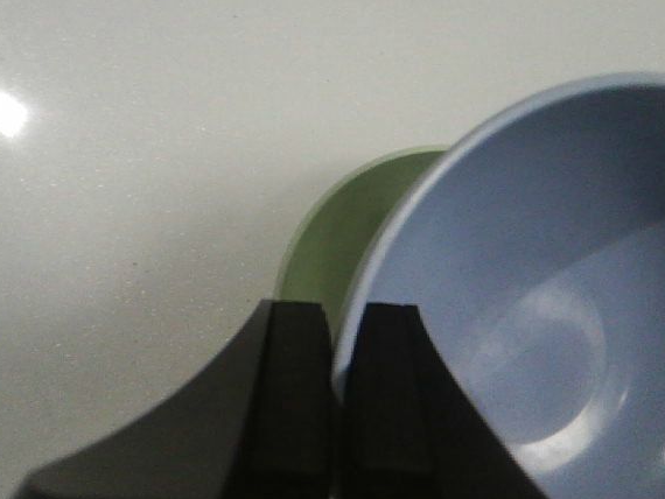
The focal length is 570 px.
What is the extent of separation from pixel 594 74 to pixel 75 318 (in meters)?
0.277

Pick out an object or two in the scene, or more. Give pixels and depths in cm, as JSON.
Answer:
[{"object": "green bowl", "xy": [344, 236], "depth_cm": 22.2}]

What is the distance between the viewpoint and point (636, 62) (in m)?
0.296

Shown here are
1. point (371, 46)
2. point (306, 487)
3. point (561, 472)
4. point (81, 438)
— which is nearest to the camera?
point (306, 487)

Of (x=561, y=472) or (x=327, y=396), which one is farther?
(x=561, y=472)

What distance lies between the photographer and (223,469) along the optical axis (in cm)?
6.6

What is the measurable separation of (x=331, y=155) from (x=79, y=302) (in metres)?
0.130

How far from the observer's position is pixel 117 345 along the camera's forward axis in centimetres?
25.2

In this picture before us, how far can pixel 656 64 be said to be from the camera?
0.297 m

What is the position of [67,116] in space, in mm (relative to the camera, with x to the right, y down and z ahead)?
(-121, -61, 262)

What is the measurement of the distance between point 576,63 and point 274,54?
0.156m

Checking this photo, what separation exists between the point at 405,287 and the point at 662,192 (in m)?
0.071

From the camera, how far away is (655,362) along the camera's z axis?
163 mm

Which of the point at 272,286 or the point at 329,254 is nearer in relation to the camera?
the point at 329,254

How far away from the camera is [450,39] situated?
287mm

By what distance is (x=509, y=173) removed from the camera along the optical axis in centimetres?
13.6

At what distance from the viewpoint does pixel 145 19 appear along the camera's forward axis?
10.72 inches

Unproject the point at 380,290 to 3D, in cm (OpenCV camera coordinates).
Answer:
(1.2, 1.0, 13.9)
